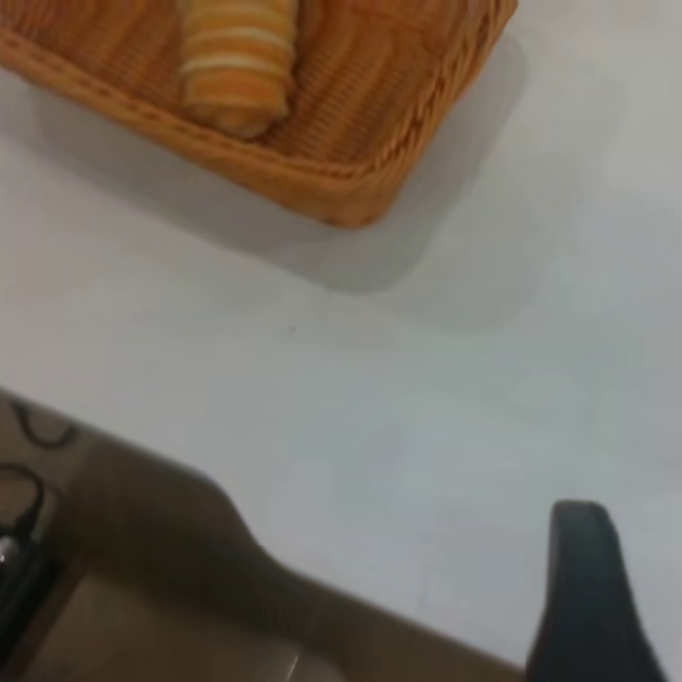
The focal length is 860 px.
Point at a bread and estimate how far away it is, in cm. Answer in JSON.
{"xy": [237, 58], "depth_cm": 43.9}
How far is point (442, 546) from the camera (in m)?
0.41
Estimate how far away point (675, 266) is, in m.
0.48
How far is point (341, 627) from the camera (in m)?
1.26
